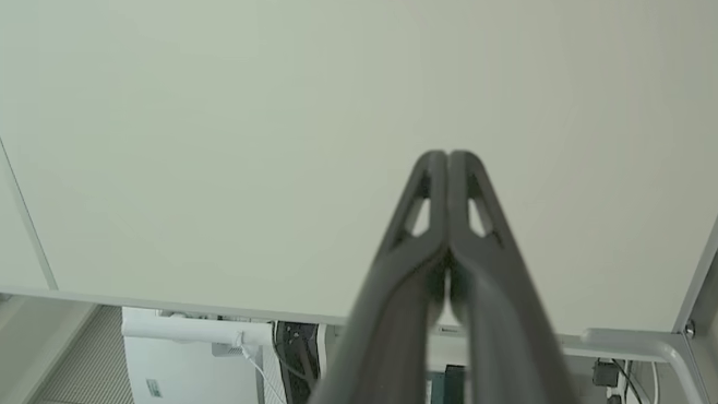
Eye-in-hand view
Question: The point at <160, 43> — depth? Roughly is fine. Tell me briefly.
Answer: The point at <160, 43> is at a depth of 78 cm.

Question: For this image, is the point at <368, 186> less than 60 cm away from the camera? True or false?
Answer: False.

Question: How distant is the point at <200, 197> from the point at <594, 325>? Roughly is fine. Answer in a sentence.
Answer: The point at <594, 325> and the point at <200, 197> sit about 74 cm from each other.

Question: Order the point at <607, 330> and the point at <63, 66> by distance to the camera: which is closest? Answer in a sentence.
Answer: In the comparison between the point at <607, 330> and the point at <63, 66>, the closer to the camera is the point at <63, 66>.

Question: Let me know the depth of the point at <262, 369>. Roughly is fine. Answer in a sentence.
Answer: From where the picture was taken, the point at <262, 369> is about 139 cm away.

